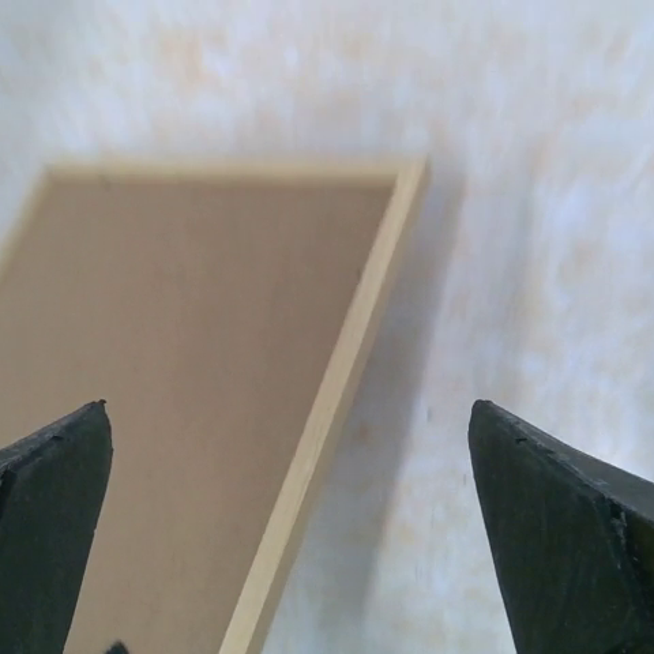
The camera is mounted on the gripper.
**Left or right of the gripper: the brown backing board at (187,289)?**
Relative to the gripper, the brown backing board at (187,289) is on the left.

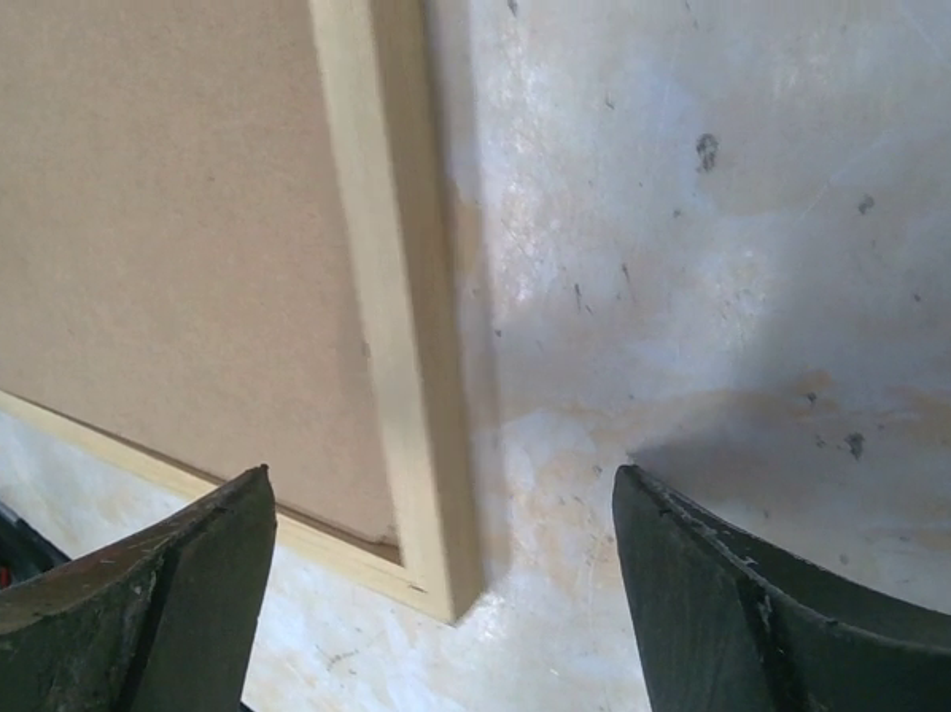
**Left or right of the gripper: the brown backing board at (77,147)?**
Relative to the gripper, the brown backing board at (77,147) is on the left.

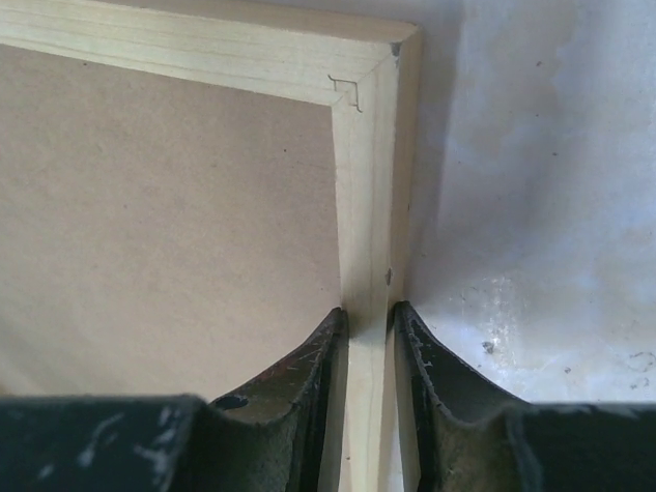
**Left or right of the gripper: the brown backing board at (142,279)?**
Relative to the gripper, the brown backing board at (142,279) is on the left.

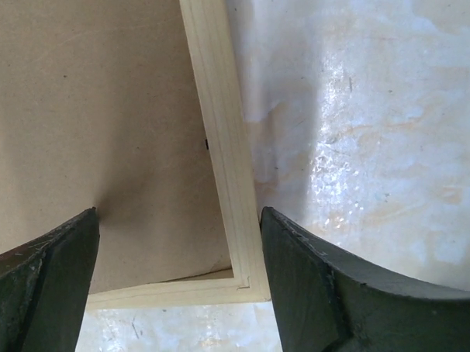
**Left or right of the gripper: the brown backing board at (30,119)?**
Relative to the gripper, the brown backing board at (30,119) is on the left.

